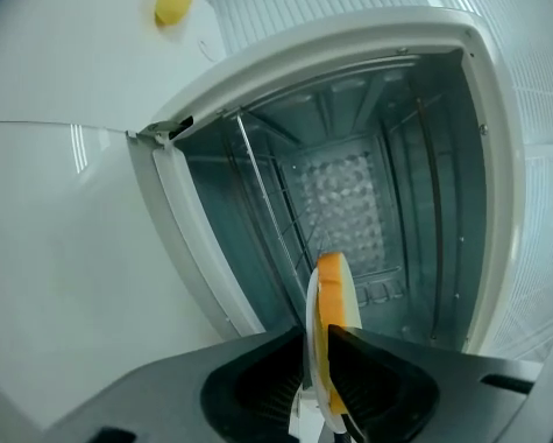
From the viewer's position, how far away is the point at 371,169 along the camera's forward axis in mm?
287

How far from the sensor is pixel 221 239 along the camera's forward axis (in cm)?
16.6

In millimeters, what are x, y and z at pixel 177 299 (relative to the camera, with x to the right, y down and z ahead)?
(-91, 66, 144)

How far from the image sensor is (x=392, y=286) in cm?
29.2

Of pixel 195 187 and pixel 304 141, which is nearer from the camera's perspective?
pixel 195 187

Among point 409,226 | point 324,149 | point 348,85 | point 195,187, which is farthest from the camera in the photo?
point 324,149

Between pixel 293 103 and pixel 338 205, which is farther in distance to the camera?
pixel 338 205

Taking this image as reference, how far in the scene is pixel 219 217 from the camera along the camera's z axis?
0.555ft

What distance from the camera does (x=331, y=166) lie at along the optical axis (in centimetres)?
31.3

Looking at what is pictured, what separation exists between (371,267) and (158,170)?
390 millimetres

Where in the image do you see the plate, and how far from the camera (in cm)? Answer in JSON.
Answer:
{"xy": [310, 339], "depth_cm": 8.8}

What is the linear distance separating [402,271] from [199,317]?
0.364m

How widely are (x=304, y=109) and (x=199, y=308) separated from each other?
8.15 inches

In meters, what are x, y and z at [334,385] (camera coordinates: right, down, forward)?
(0.030, 0.097, 0.074)

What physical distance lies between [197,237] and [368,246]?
0.315 m

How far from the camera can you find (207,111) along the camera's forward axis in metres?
0.117

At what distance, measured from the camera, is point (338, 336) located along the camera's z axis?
75 millimetres

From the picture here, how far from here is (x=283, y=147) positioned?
26.1cm
